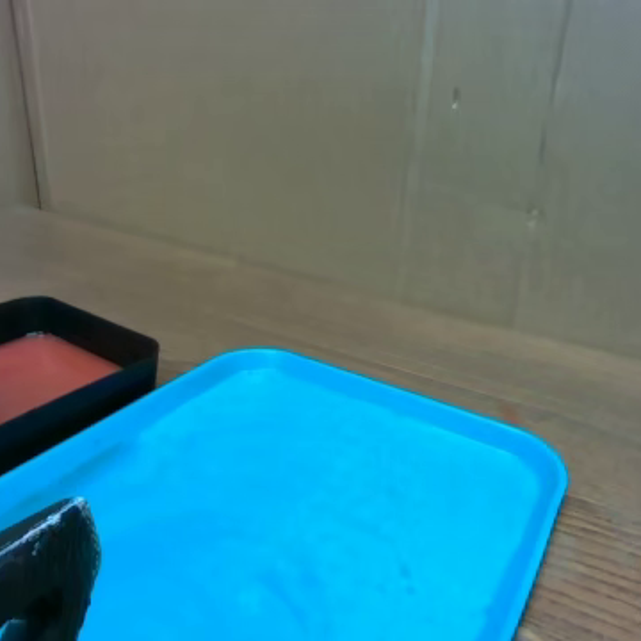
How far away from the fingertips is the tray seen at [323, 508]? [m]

0.274 metres.

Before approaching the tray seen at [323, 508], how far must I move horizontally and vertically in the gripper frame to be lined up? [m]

Left by 0.030 metres, then down by 0.182 metres.

